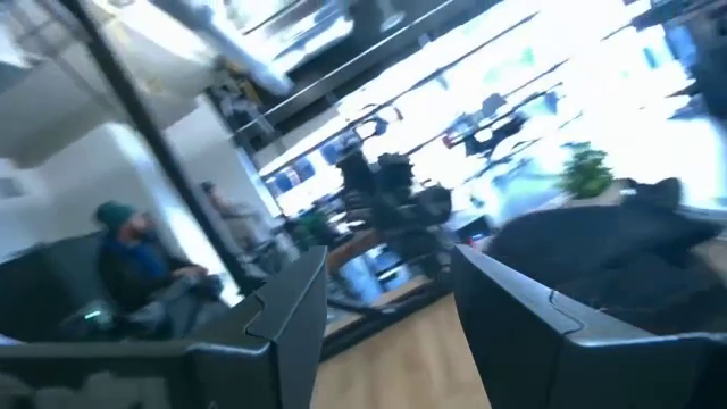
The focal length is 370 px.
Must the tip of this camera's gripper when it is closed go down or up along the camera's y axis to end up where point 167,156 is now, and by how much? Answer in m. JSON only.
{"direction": "up", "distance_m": 0.109}

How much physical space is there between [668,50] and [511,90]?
1.43 meters

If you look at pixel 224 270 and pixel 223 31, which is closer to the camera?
pixel 224 270

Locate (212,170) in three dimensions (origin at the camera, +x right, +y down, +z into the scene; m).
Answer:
(-1.643, -0.376, 4.058)

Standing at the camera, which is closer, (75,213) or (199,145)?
(75,213)

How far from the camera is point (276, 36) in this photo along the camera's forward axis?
3585 millimetres

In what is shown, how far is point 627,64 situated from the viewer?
12.004ft

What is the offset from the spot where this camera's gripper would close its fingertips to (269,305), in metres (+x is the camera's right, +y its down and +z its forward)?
(-0.028, 0.000, -0.040)

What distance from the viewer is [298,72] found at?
435.0cm

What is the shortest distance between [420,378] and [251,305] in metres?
0.56

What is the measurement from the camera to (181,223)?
10.875ft

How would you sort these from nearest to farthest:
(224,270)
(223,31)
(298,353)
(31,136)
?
1. (298,353)
2. (224,270)
3. (223,31)
4. (31,136)

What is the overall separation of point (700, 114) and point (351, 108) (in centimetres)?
322.6

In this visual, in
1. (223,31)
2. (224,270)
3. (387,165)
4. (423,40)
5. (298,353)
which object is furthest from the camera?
(423,40)

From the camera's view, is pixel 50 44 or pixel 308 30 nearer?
pixel 50 44

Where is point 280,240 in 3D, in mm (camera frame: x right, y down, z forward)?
(-483, 205, 2169)

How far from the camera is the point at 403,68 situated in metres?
4.36

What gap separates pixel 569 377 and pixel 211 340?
0.185 feet

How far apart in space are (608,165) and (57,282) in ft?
10.57

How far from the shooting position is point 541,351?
66 millimetres

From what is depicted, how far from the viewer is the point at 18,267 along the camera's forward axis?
246.1 centimetres

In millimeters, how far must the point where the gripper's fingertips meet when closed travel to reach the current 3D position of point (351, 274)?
1961

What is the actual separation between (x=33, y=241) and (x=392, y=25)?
4.04 meters

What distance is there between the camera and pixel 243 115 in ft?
7.40

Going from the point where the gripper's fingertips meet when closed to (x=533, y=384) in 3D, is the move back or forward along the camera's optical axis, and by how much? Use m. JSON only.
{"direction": "back", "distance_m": 0.041}

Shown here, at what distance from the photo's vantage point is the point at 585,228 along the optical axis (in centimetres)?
36.2

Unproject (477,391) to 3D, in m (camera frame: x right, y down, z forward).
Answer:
(0.149, 0.240, 0.474)
